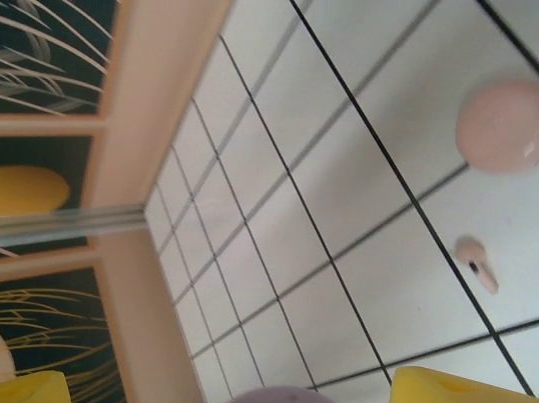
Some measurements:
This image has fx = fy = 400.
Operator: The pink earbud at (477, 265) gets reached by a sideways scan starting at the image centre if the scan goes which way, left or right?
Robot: right
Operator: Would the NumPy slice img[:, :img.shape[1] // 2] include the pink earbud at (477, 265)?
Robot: no
